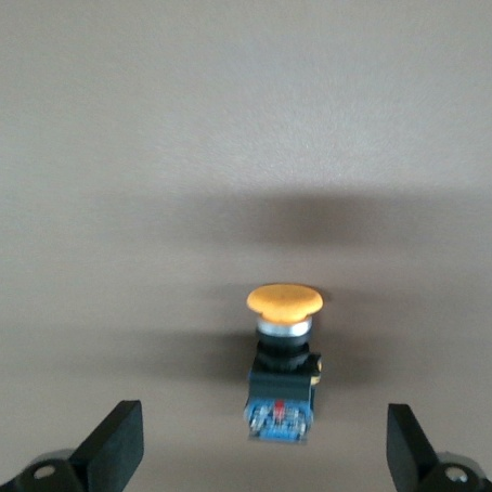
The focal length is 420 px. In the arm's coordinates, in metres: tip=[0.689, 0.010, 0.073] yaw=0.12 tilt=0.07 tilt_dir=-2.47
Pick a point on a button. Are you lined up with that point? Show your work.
Button: pixel (283, 325)
Where the gripper would land: (280, 362)
Gap right in the picture ~ 0.002 m
Gap up in the picture ~ 0.020 m
Picture right, in the arm's axes = (cos(yaw), sin(yaw)) = (cos(0.12), sin(0.12)) = (0.993, 0.120)
Picture up, in the arm's axes = (-sin(yaw), cos(yaw)) = (-0.120, 0.993)
Move = gap right * picture right + gap up * picture up = 0.002 * (0.993, 0.120) + 0.020 * (-0.120, 0.993) = (0.000, 0.020) m
New position = tip + move = (0.689, 0.010) + (0.000, 0.020) = (0.689, 0.030) m
Length of the move = sqrt(0.000**2 + 0.020**2) = 0.02000 m
Lined up (within 0.02 m)? 0.02000 >= 0.02, so no
